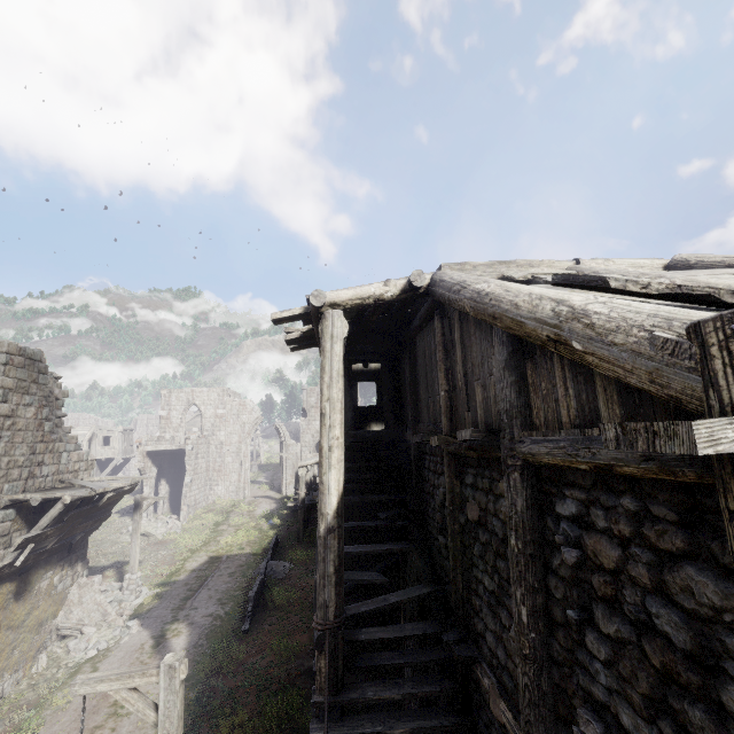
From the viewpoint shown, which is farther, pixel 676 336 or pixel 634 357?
pixel 634 357

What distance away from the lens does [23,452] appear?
12.6 meters

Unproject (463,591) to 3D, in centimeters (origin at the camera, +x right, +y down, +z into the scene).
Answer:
(148, 342, 561)

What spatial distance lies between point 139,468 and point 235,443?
8.49 metres

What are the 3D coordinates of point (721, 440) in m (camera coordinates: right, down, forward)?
(1.32, 0.27, 1.36)

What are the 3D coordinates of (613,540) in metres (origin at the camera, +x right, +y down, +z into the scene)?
(1.75, 1.24, 2.61)

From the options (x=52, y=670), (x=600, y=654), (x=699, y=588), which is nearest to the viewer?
(x=699, y=588)

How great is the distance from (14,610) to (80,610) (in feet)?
11.0

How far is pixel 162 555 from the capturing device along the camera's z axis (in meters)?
22.6

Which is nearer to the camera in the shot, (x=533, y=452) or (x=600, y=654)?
(x=600, y=654)

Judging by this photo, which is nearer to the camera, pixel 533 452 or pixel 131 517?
pixel 533 452

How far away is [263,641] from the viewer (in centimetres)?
1398

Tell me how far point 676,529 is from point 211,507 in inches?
1409

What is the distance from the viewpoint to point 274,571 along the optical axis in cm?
1947

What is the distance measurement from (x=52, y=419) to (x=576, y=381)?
21116mm

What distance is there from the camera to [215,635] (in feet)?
46.9

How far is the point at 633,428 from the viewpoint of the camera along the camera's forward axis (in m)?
1.64

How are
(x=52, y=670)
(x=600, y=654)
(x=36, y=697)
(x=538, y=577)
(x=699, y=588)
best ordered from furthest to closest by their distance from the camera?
1. (x=52, y=670)
2. (x=36, y=697)
3. (x=538, y=577)
4. (x=600, y=654)
5. (x=699, y=588)

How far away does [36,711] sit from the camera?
11.0 meters

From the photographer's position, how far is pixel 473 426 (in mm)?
5344

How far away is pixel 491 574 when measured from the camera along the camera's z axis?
4.68 meters

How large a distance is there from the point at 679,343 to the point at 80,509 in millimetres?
17250

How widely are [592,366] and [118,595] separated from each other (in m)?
21.9
